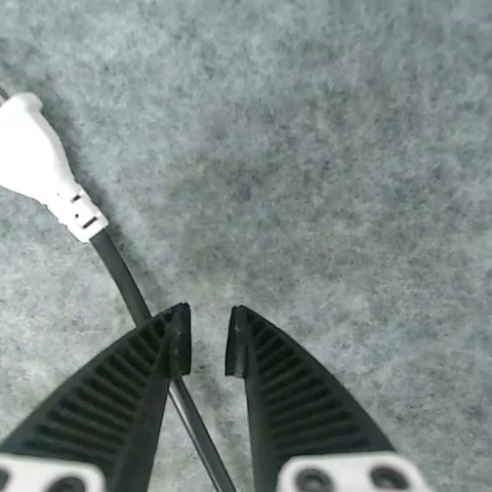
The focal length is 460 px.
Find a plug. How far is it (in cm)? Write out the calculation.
Location: (16, 148)
Opposite edges: (0, 184), (43, 118)
Apparent span = √((43 − 0)² + (184 − 118)²) = 79 px
Real span ≈ 2.1 cm
Depth = focal length × real span / apparent span = 460 × 2.1 / 79 = 12.2 cm
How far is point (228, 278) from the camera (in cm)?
13.4
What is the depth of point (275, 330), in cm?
11.3
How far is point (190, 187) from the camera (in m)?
0.130
